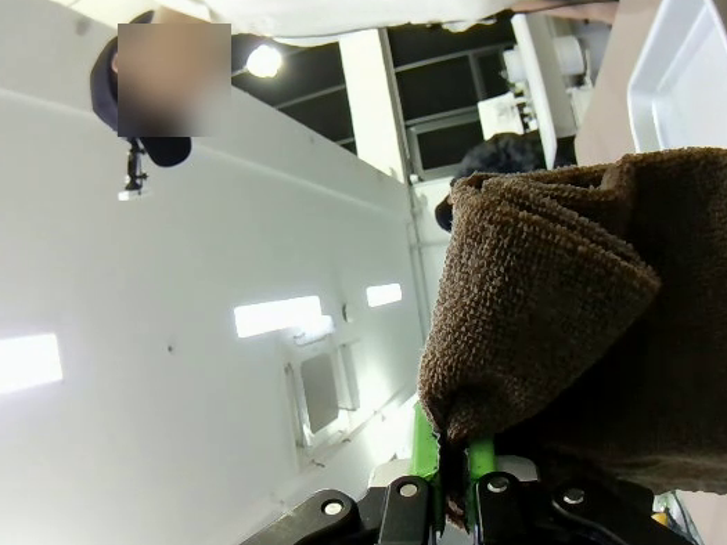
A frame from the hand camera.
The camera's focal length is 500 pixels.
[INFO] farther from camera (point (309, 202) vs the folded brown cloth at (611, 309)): point (309, 202)
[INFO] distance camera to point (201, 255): 2.52 meters
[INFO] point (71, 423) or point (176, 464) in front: point (71, 423)
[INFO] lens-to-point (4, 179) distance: 1.46 meters
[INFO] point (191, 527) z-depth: 2.04 meters
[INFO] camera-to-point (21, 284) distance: 1.50 meters
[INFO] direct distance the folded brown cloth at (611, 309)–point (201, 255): 2.58 meters
